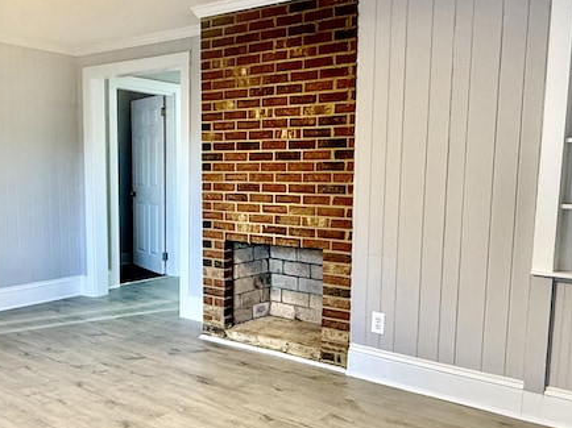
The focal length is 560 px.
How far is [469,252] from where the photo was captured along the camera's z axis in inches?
119

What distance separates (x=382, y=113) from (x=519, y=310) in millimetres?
1273

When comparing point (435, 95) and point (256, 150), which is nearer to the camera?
point (435, 95)

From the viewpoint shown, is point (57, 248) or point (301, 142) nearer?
point (301, 142)

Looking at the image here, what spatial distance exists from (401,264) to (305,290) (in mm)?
1148

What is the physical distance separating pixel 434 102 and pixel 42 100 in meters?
3.50

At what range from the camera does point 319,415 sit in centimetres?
282

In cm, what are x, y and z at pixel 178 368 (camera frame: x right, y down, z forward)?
(-67, 96, 342)

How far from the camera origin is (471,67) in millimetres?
3013

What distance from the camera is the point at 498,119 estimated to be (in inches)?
116

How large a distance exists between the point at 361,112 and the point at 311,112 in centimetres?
33

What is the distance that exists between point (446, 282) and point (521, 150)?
0.76m

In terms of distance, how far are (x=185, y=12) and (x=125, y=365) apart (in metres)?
2.44

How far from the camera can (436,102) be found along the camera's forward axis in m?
3.11

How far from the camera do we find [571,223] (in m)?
2.85

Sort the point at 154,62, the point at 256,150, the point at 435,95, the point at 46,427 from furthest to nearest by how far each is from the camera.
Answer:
the point at 154,62, the point at 256,150, the point at 435,95, the point at 46,427

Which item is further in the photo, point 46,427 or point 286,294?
point 286,294

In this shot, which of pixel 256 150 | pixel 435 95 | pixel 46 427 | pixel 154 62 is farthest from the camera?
pixel 154 62

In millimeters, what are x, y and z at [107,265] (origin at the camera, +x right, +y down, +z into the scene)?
(-1767, 508, 5435)

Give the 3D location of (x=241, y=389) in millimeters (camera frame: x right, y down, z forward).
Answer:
(-250, 991, 3126)

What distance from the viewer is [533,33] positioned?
2845 millimetres

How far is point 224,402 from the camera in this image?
2928 mm

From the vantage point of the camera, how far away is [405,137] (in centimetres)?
321
